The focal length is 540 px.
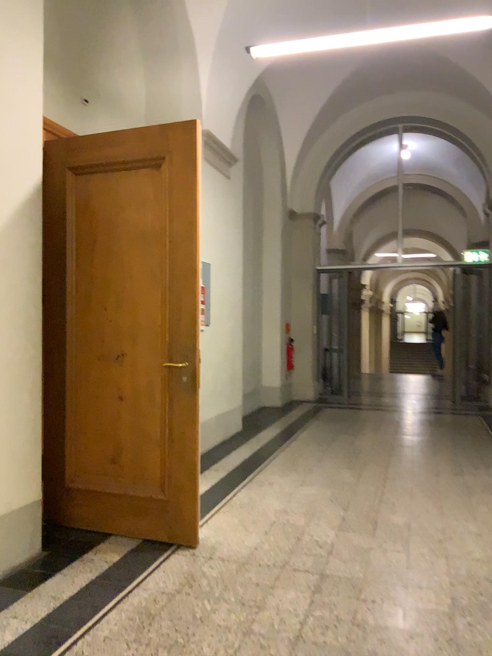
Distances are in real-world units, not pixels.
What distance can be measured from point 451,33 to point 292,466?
329cm

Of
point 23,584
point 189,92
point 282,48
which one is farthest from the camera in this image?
point 189,92

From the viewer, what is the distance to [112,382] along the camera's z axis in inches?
127

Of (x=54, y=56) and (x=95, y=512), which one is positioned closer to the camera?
(x=95, y=512)

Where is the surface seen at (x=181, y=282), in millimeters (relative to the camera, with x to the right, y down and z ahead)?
(-349, -216, 3018)

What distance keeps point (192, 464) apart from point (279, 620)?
1019 millimetres

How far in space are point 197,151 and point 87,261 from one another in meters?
0.93

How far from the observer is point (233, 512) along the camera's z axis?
137 inches

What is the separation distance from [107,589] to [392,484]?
234cm

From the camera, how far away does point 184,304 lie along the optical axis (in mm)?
3018

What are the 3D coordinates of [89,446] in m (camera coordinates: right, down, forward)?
(-0.94, 0.75, 3.28)

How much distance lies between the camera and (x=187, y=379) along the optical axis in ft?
9.96

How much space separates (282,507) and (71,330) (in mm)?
1760

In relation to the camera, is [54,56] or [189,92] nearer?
[54,56]

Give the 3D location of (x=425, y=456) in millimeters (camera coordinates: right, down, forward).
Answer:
(1605, 1204, 4844)

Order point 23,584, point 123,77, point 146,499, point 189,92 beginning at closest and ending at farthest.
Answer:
point 23,584 < point 146,499 < point 123,77 < point 189,92

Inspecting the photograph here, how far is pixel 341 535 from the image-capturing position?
3102 millimetres

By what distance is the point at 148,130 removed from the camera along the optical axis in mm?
3133

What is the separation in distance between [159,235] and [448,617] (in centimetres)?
234

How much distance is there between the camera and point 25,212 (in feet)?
9.30

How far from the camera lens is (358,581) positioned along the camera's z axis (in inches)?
101

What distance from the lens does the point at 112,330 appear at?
3.22 meters

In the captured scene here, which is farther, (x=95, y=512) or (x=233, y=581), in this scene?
(x=95, y=512)
